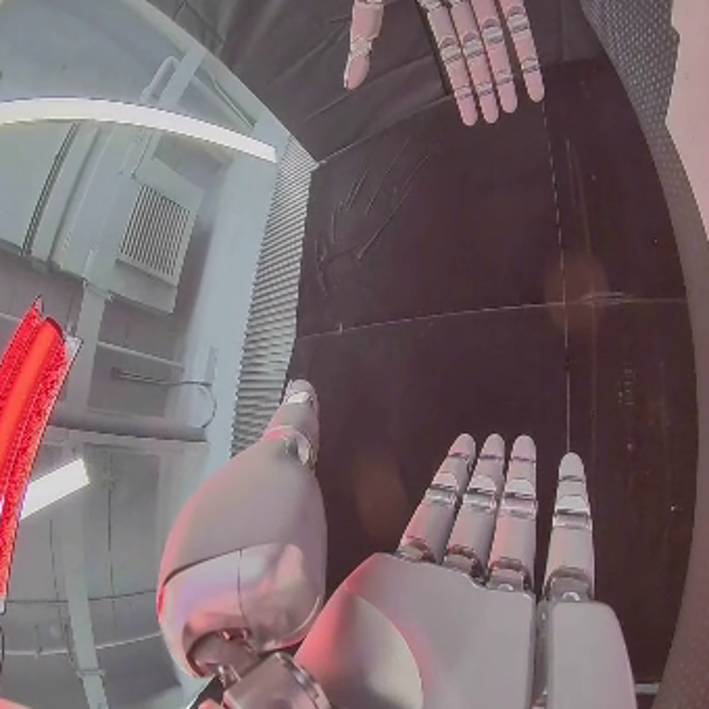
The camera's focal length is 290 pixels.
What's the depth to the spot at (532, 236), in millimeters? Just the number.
676
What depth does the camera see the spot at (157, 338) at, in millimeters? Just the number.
1690
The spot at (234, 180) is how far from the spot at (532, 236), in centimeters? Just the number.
210.8
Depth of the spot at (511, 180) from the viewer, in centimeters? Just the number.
74.9
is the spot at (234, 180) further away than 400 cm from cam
No
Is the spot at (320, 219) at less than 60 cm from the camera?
No
